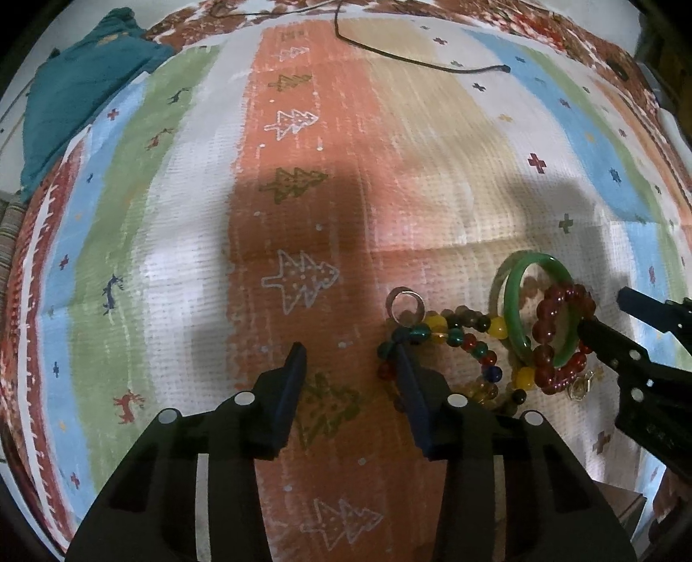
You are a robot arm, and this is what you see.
Between the surface at (355, 485) and the surface at (567, 261), which is nearer the lens?
A) the surface at (567, 261)
B) the surface at (355, 485)
Answer: B
Work out how far the surface at (309, 293) is from the camera's viewpoint.
A) 118 cm
B) 14 cm
C) 28 cm
D) 58 cm
Answer: B
Please verify whether the lens is less than 4.8 cm from the surface at (365, 435).
A) No
B) Yes
Answer: A
Can you estimate how far the surface at (355, 485) is from the surface at (567, 261)?
A) 19 cm
B) 10 cm
Answer: A
Give the depth of the surface at (456, 154) relative to the camera.
A) 35 cm
B) 16 cm
Answer: B
For this image, determine the depth of the surface at (525, 265).
A) 13 cm
B) 19 cm
Answer: A
